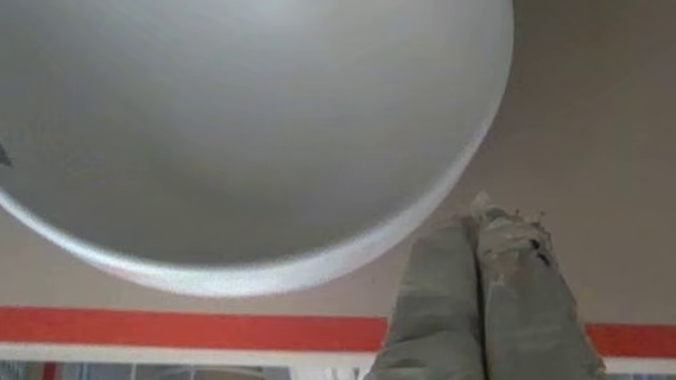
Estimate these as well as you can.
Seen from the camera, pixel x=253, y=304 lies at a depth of 7.9 inches.
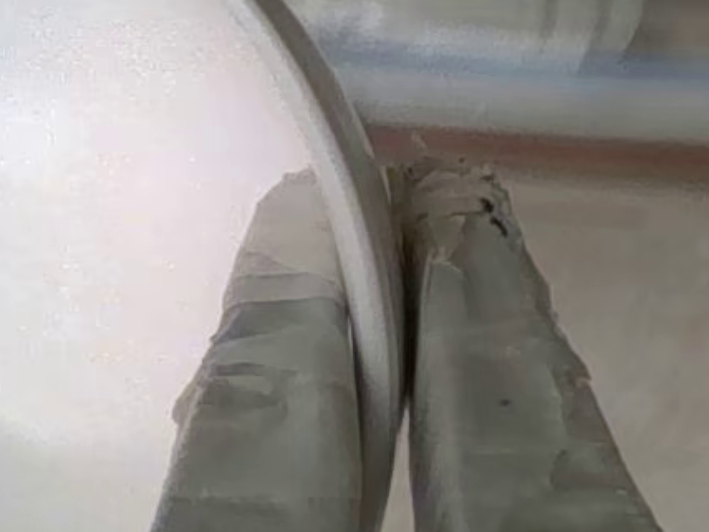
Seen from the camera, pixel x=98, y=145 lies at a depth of 6.0 inches.
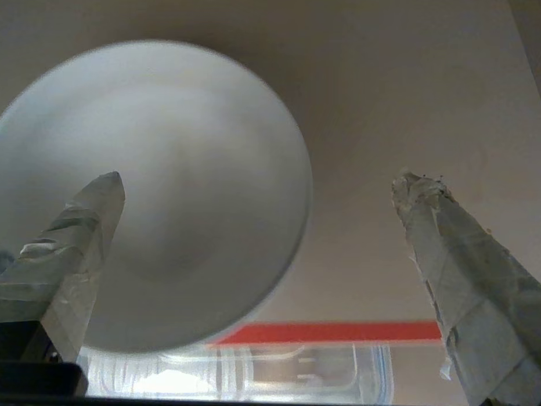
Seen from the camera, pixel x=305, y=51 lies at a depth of 9.1 inches.
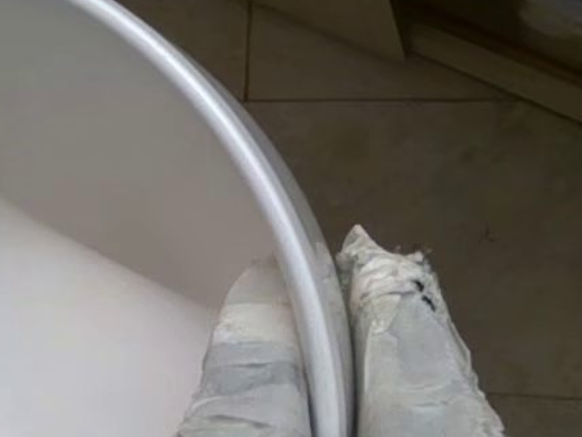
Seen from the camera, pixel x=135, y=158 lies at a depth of 5.8 inches.
